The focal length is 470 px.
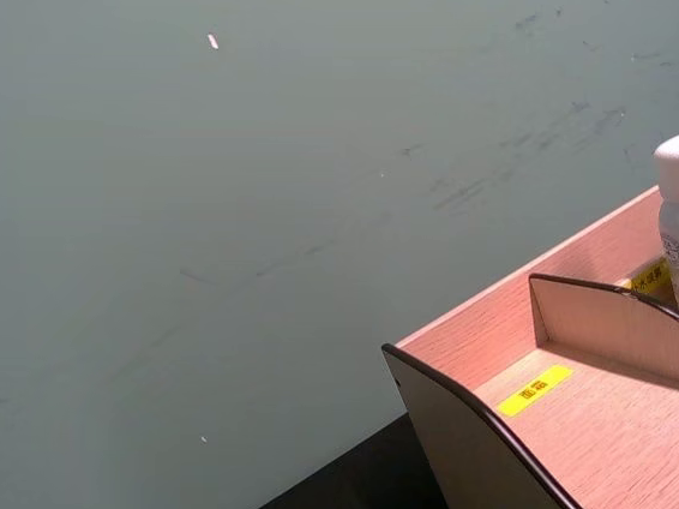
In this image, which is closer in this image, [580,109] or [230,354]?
[230,354]

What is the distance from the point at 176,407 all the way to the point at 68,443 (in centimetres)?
8.5

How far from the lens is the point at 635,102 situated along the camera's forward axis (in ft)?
1.55

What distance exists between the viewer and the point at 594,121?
0.46m

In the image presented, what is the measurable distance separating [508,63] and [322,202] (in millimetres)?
210

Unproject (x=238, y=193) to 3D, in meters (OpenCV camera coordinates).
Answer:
(-0.079, -0.047, 0.369)

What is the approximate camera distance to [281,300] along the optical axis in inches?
15.78

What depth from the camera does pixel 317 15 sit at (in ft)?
1.17

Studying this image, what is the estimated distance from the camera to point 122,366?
37.1cm

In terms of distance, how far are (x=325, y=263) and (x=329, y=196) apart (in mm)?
57

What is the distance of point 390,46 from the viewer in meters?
0.38

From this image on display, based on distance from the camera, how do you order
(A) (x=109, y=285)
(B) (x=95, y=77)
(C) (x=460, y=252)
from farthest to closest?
(C) (x=460, y=252) → (A) (x=109, y=285) → (B) (x=95, y=77)

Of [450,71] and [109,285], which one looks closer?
[109,285]

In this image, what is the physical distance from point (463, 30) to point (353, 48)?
0.10 metres

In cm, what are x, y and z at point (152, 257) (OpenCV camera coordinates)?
(-14.2, 0.2, 35.9)

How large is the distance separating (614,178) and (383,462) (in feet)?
1.21

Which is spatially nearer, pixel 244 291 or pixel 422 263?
pixel 244 291

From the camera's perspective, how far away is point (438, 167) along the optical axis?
419mm

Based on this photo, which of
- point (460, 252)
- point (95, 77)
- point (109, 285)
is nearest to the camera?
point (95, 77)

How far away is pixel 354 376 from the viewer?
1.441ft

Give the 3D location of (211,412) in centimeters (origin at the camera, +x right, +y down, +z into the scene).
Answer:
(-10.9, 13.5, 40.3)

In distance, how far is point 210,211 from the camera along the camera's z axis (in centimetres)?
36.5

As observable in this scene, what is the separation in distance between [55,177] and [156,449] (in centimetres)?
23.3
